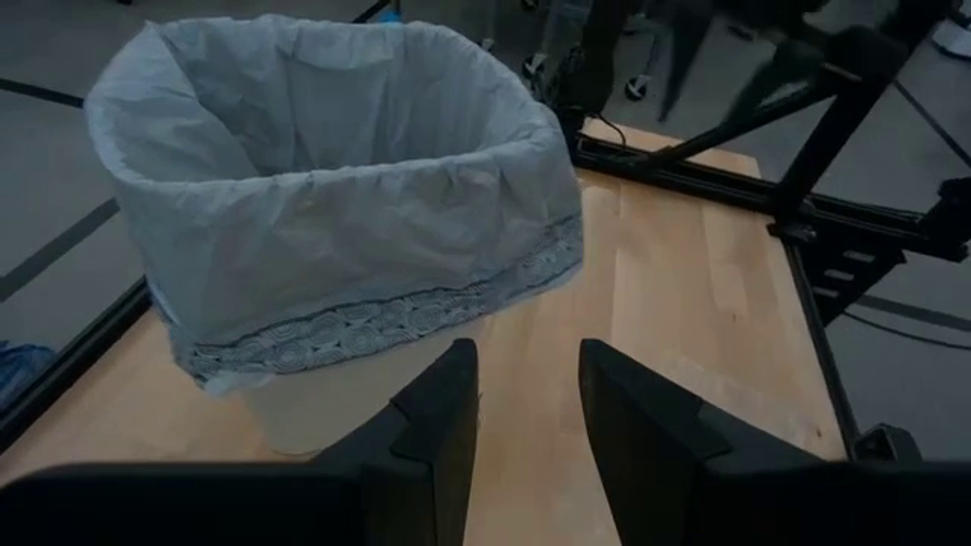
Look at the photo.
the pale grey-white bag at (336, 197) sideways correction (centimetres): 7.9 left
forward reach from the fingertips to the bin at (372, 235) (centimetres): 13.4
the bin left-right offset from the fingertips (centimetres): 6.7 left
Wrist camera up/down from the tool axis toward the pale grey-white bag: up
the pale grey-white bag approach depth from the jaw tips (centimetres): 12.2
